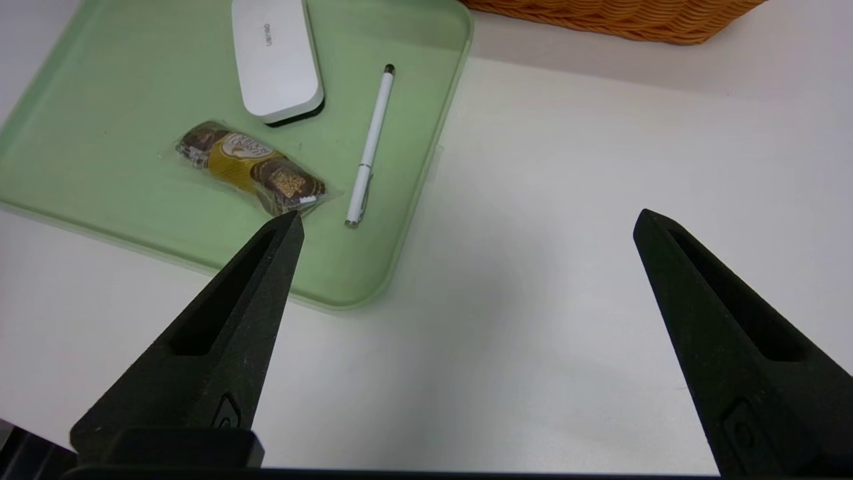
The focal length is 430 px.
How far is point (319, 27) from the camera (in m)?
0.376
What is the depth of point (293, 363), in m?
0.291
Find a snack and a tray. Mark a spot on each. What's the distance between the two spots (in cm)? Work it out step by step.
Snack: at (250, 166), depth ≈ 29.8 cm
Tray: at (100, 101), depth ≈ 38.5 cm
Gap in the image plane ≈ 18.8 cm
Depth gap = 38.5 - 29.8 = 8.7 cm
Distance = √(gap in the image plane² + depth gap²) = √(18.8² + 8.7²) = 20.7 cm
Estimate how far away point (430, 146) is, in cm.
32.4
